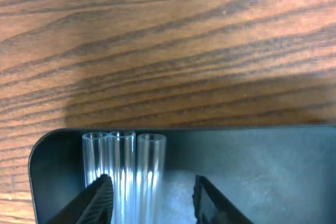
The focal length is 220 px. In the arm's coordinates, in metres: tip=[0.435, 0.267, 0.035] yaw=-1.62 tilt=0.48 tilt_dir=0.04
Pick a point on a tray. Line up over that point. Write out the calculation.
Tray: pixel (272, 173)
Spot straight below the gripper: (162, 159)
Gap right in the image ≈ 0.069 m
Gap up in the image ≈ -0.010 m
Image right, in the arm's axes = (cos(yaw), sin(yaw)) = (cos(-1.62), sin(-1.62)) = (-0.049, -0.999)
Image up, in the arm's axes = (-sin(yaw), cos(yaw)) = (0.999, -0.049)
Move = gap right * image right + gap up * image up = 0.069 * (-0.049, -0.999) + (-0.010) * (0.999, -0.049) = (-0.013, -0.068) m
Goal = tip + move = (0.435, 0.267) + (-0.013, -0.068) = (0.422, 0.199) m
Length of the move = sqrt((-0.013)^2 + (-0.068)^2) = 0.069 m
Already lined up (within 0.02 m)? 0.069 >= 0.02, so no
